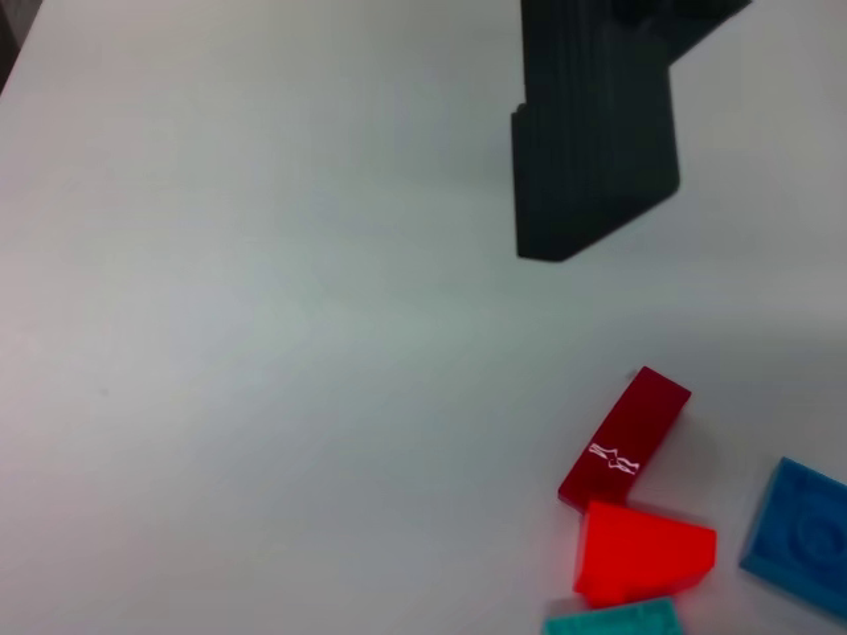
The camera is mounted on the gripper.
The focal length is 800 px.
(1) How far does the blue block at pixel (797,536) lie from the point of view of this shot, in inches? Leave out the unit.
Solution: 8.0
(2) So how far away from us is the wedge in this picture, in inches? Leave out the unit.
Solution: 7.7
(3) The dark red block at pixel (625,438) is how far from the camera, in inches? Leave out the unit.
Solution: 8.6
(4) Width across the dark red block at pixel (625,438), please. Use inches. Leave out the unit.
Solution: 0.6
